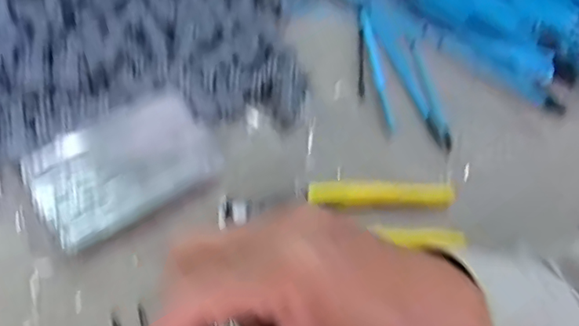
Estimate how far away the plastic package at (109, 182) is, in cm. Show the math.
Edge pixels: (40, 218), (205, 126)
Real span ≈ 13.6 cm
Span in pixels = √((205 - 40)² + (218 - 126)²) = 189 px
Focal length ≈ 570 px
Depth = focal length × real span / span in pixels = 570 × 13.6 / 189 = 41.0 cm
